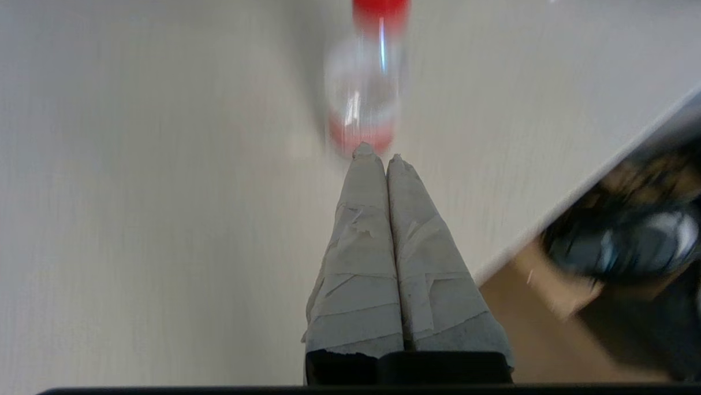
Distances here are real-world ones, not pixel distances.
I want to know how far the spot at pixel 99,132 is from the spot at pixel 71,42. ~12.8 cm.
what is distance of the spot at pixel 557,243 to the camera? ~100.5 cm.
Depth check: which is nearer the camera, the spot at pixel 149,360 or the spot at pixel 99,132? The spot at pixel 149,360.
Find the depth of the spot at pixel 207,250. ~36.6 cm.
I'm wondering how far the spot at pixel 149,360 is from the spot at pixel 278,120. ~26.5 cm.
